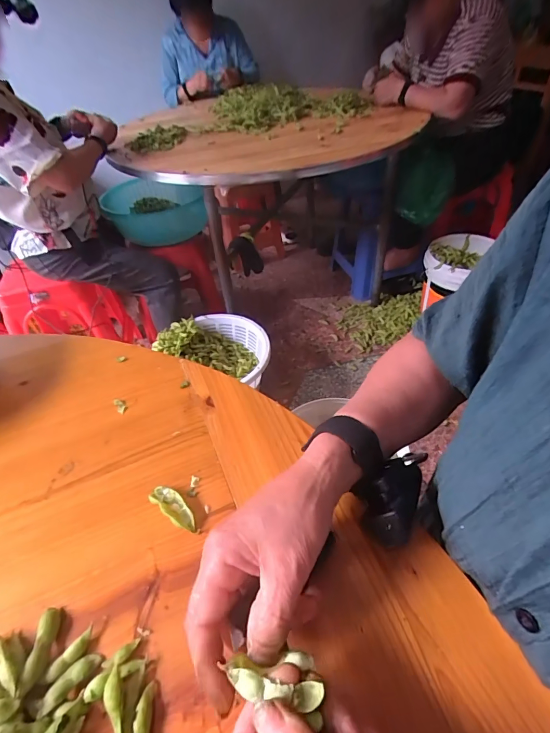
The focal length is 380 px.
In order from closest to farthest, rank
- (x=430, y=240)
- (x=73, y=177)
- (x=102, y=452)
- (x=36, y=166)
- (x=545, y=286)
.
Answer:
(x=545, y=286)
(x=102, y=452)
(x=36, y=166)
(x=73, y=177)
(x=430, y=240)

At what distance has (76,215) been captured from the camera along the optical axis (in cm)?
117.6

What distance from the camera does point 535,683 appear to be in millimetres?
239

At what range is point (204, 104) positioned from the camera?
81.87 inches

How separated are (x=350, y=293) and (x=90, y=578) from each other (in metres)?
1.785

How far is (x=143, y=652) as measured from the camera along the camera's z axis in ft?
0.854

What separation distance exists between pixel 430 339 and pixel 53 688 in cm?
36.8

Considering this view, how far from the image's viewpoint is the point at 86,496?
350mm

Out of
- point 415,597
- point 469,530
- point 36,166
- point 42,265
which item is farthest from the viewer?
point 42,265

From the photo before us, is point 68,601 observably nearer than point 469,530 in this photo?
No

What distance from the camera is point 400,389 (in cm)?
32.1

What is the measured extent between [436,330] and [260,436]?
192 millimetres

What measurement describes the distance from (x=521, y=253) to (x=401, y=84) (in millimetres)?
1909

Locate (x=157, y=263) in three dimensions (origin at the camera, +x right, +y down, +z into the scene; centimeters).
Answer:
(-42.0, -36.8, 136.7)

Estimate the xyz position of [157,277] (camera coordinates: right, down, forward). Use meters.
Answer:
(-0.420, -0.316, 1.368)

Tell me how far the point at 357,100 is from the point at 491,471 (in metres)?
1.925

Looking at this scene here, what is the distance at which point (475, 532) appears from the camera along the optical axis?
0.241 meters

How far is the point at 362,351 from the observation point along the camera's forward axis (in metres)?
1.590

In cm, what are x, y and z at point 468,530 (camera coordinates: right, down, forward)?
(12.4, 10.5, 24.6)

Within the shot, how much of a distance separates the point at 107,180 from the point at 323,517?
1.535 m

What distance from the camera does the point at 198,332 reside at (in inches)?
53.69

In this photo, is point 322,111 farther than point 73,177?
Yes
